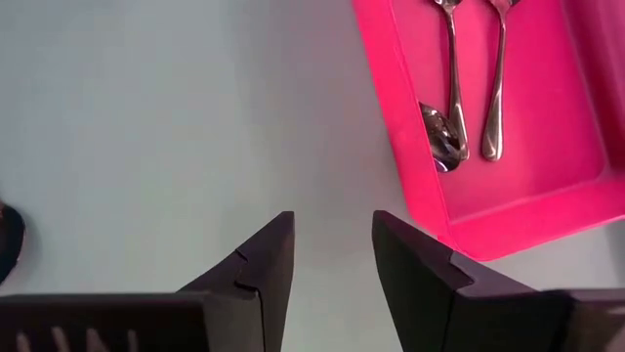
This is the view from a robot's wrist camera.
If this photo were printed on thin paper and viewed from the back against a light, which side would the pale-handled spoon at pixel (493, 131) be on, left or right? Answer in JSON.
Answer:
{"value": "left"}
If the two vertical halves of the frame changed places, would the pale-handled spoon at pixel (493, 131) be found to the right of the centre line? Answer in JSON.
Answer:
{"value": "no"}
